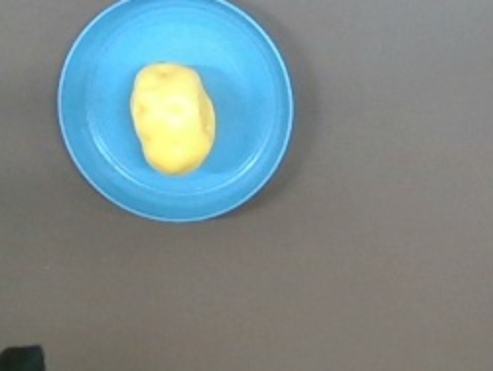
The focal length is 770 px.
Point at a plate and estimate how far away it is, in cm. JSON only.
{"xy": [188, 26], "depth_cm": 64.9}
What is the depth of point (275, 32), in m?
0.654
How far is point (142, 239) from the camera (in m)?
0.682
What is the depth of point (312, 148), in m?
0.667
